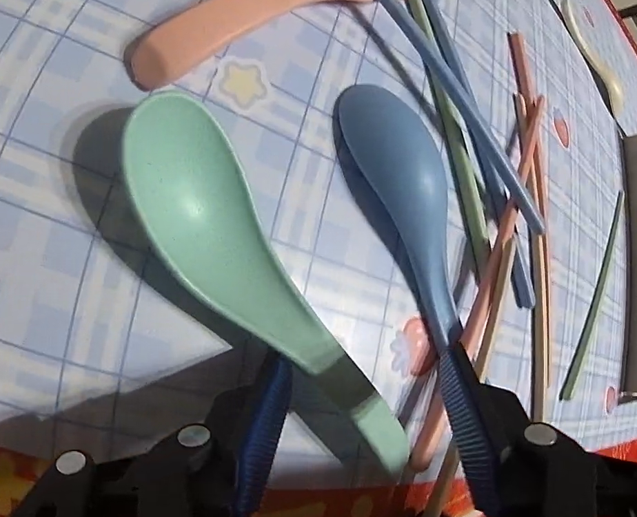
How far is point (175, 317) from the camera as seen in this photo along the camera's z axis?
11.3 centimetres

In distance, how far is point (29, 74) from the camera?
9.1 centimetres

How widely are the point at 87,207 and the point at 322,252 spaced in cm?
7.6

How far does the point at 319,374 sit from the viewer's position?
11.4cm

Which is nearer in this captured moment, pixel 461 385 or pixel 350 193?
pixel 461 385

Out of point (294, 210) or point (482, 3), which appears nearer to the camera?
point (294, 210)

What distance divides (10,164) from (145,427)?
80 mm

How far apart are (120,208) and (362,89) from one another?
0.097m

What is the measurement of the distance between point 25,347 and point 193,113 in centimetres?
7.4

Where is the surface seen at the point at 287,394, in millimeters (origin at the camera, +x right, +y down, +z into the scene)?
(-9, 37, 112)

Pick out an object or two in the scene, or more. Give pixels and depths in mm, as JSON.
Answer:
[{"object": "cream spoon", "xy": [612, 82], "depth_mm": 319}, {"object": "pink spoon", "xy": [265, 11], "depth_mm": 113}, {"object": "green spoon", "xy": [203, 224], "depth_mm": 98}]

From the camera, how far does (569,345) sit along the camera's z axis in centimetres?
23.9

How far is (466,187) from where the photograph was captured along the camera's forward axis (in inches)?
7.11

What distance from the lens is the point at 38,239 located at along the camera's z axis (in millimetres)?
93

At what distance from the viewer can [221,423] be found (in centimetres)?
8.6

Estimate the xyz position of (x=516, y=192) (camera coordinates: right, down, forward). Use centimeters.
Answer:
(9.1, -3.1, 18.0)

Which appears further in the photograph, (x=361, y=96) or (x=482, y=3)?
(x=482, y=3)

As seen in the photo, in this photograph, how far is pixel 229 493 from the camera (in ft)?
0.221
